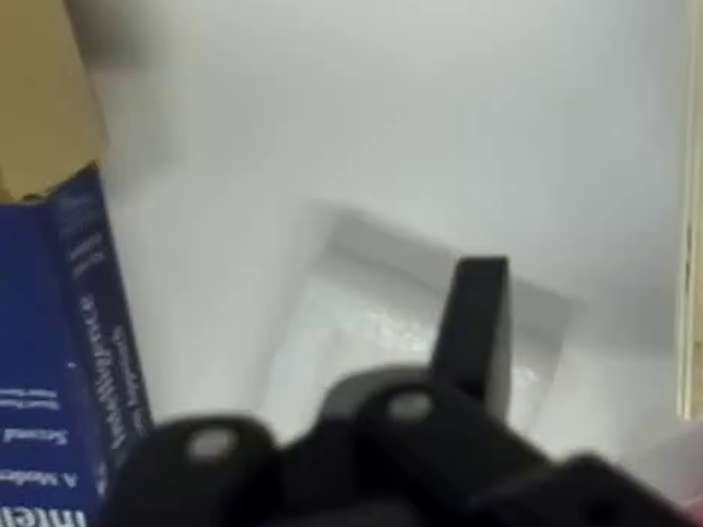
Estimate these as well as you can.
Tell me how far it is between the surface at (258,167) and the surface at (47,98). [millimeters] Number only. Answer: 87
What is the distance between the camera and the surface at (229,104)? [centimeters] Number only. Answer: 48.0
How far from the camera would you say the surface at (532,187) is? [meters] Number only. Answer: 0.455
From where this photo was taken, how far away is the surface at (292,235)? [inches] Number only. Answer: 19.7
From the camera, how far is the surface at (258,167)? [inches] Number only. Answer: 19.3
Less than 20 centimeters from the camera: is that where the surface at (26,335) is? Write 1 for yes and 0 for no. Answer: 0
